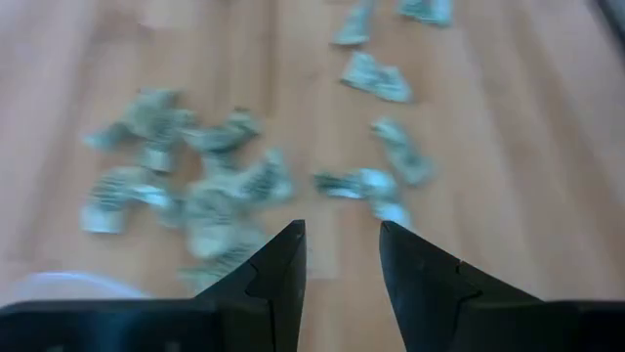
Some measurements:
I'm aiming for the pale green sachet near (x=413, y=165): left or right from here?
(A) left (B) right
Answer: (B)
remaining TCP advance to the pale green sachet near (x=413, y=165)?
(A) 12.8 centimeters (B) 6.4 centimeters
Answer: (A)
